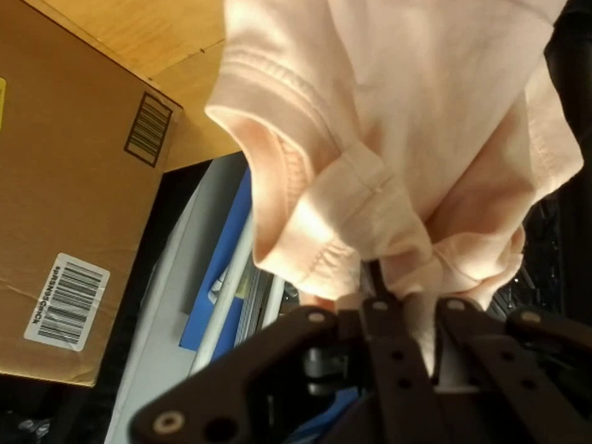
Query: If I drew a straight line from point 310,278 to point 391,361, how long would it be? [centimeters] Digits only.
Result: 6.6
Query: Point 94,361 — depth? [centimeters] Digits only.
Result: 41.9
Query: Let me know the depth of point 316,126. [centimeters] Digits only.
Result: 15.3
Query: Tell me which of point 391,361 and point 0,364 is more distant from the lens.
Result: point 0,364
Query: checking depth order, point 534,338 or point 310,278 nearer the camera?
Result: point 534,338
